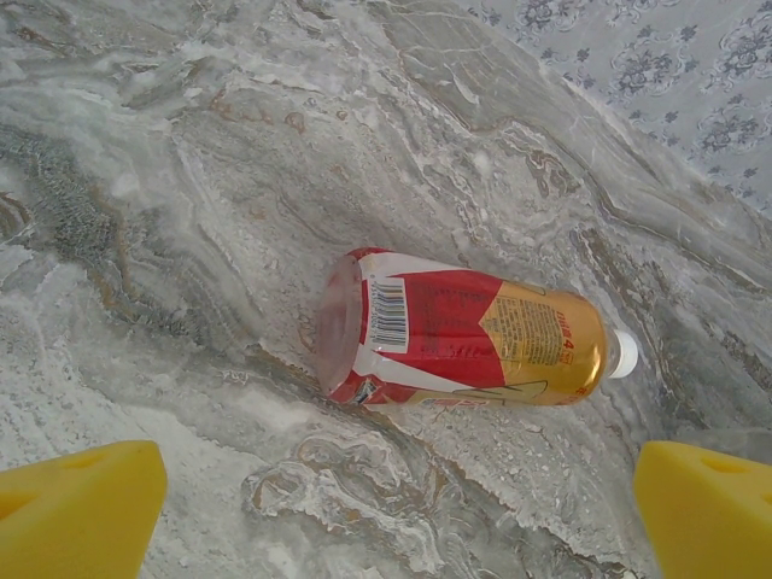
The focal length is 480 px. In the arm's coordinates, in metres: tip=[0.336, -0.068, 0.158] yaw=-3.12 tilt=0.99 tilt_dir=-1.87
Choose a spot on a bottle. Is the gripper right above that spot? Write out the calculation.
Bottle: at (414, 331)
Going straight down, the gripper lands at: (261, 501)
Gap right in the picture ≈ 0.041 m
Gap up in the picture ≈ 0.062 m
Picture right, in the arm's axes = (cos(yaw), sin(yaw)) = (cos(-3.12), sin(-3.12)) = (-1.000, -0.022)
Picture up, in the arm's axes = (-sin(yaw), cos(yaw)) = (0.022, -1.000)
Move = gap right * picture right + gap up * picture up = 0.041 * (-1.000, -0.022) + 0.062 * (0.022, -1.000) = (-0.040, -0.063) m
Target = tip + move = (0.336, -0.068) + (-0.040, -0.063) = (0.296, -0.131) m
Distance to move = sqrt((-0.040)^2 + (-0.063)^2) = 0.075 m
Lined up (within 0.02 m)? 0.075 >= 0.02, so no
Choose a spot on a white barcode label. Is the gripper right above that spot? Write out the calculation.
White barcode label: at (387, 328)
Going straight down, the gripper lands at: (261, 501)
Gap right in the picture ≈ 0.029 m
Gap up in the picture ≈ 0.061 m
Picture right, in the arm's axes = (cos(yaw), sin(yaw)) = (cos(-3.12), sin(-3.12)) = (-1.000, -0.022)
Picture up, in the arm's axes = (-sin(yaw), cos(yaw)) = (0.022, -1.000)
Move = gap right * picture right + gap up * picture up = 0.029 * (-1.000, -0.022) + 0.061 * (0.022, -1.000) = (-0.028, -0.062) m
Target = tip + move = (0.336, -0.068) + (-0.028, -0.062) = (0.308, -0.130) m
Distance to move = sqrt((-0.028)^2 + (-0.062)^2) = 0.068 m
Lined up (within 0.02 m)? 0.068 >= 0.02, so no
